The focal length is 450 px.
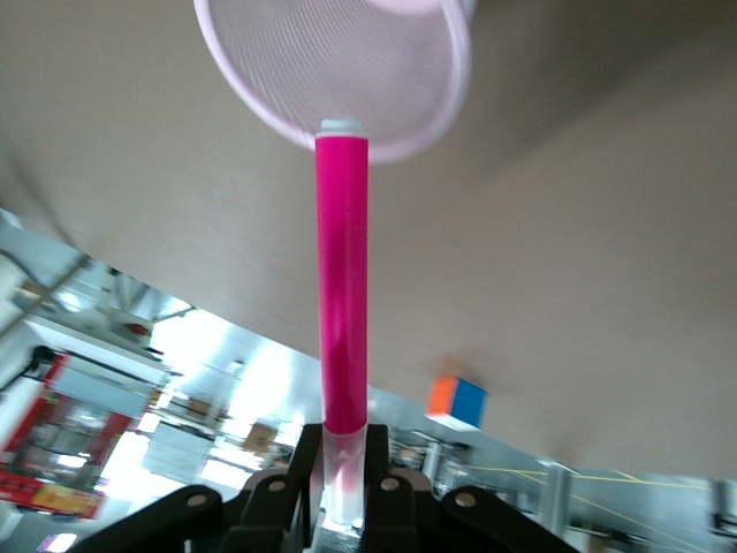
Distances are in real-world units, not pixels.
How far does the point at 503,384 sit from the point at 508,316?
21.4 cm

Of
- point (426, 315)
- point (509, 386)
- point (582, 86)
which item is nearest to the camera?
point (582, 86)

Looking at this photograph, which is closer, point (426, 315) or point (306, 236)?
point (306, 236)

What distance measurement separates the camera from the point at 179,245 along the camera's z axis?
0.544 metres

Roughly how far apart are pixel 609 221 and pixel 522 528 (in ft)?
0.833

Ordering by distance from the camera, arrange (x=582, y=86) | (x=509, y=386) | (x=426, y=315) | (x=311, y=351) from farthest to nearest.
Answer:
(x=311, y=351)
(x=509, y=386)
(x=426, y=315)
(x=582, y=86)

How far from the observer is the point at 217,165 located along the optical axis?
0.374 metres

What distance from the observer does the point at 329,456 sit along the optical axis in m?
0.149

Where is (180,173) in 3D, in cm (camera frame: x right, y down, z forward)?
(-17.3, -9.8, 40.1)

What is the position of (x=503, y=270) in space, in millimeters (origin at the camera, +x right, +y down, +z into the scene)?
(113, -10, 383)

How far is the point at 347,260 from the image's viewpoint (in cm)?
12.7

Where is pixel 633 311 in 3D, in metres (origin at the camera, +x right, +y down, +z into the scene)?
(0.223, 0.026, 0.378)

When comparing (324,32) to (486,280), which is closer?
(324,32)

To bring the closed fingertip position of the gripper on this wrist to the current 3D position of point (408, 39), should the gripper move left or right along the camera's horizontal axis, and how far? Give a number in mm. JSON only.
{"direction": "right", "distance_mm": 26}

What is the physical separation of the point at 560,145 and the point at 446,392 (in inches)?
19.32

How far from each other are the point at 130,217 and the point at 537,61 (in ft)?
1.529

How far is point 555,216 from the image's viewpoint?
0.307 metres

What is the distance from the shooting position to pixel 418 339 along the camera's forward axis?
57.9 centimetres

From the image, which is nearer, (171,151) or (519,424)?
(171,151)

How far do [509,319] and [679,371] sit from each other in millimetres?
177

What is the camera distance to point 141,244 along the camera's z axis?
576 millimetres

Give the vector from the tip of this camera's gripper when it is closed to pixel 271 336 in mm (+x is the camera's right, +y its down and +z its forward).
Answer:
(-162, 32, 598)

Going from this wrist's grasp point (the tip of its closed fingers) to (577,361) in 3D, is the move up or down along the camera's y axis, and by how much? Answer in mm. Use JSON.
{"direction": "down", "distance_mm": 26}

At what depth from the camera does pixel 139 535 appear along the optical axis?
0.314 feet

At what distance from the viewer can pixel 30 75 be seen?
1.127 ft

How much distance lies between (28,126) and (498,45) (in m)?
0.423

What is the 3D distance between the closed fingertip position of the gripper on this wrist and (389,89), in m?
0.143
